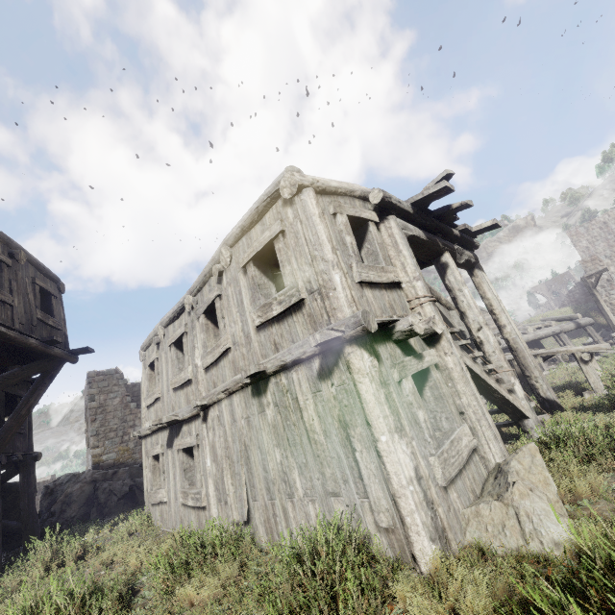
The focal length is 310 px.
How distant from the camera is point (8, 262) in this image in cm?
858

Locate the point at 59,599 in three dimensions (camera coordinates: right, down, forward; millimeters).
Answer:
(-3018, 3544, 3736)

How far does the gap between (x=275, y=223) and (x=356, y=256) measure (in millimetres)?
1452

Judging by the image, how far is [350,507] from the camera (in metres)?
3.85

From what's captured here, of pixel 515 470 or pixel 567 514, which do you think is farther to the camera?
pixel 515 470

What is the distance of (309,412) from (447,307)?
9.45 meters

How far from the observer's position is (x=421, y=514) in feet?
10.6

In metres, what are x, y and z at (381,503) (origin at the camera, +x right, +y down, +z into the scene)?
(0.83, 2.21, 3.47)

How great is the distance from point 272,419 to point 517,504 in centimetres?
332

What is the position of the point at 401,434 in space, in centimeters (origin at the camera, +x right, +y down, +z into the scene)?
(108, 147, 355)

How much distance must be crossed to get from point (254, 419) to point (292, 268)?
2.72 meters

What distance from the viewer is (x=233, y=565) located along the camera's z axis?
4.09m

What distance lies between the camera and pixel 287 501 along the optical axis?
4.66 metres

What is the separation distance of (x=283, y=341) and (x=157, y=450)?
6491 mm

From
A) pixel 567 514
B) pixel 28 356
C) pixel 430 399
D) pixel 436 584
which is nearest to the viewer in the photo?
pixel 436 584

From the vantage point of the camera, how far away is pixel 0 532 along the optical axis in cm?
891

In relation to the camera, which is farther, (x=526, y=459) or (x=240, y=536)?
(x=240, y=536)

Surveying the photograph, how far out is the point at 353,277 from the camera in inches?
185

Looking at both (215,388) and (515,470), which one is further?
(215,388)

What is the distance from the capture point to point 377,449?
3.56 metres

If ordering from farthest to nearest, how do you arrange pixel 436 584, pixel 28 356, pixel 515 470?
1. pixel 28 356
2. pixel 515 470
3. pixel 436 584

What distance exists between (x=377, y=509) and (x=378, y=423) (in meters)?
0.96

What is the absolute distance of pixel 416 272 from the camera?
571 cm
